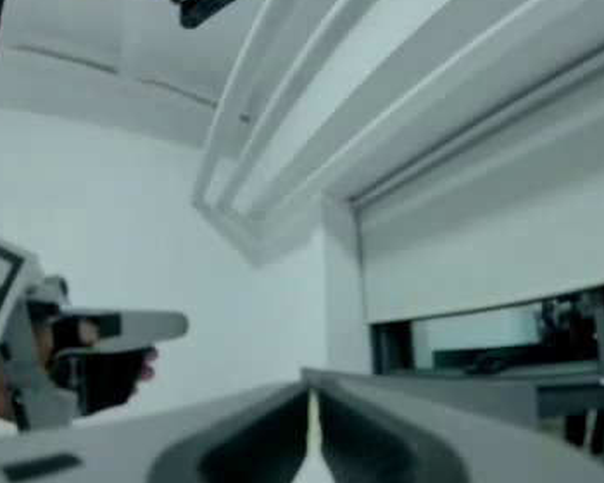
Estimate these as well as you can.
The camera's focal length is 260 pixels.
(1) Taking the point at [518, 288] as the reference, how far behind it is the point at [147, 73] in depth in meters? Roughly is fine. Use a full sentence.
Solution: The point at [147, 73] sits deeper in the scene than the point at [518, 288], by 1.4 metres.
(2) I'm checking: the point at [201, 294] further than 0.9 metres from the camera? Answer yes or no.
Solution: Yes.
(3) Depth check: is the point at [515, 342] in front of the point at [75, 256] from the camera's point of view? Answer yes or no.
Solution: Yes.
